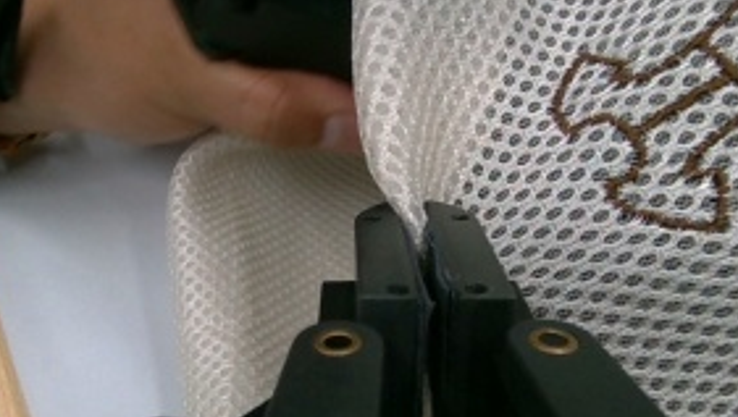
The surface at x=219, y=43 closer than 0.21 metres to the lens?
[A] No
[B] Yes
[B]
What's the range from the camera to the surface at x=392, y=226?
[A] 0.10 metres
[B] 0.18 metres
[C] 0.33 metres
[A]
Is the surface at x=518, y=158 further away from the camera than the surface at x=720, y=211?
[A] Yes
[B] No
[A]
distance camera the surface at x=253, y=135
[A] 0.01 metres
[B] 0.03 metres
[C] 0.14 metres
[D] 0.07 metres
[C]
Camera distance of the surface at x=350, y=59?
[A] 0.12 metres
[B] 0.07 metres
[A]
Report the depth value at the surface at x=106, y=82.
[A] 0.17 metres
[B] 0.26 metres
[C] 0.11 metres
[A]
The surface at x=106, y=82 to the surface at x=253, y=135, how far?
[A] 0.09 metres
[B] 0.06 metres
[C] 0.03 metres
[B]
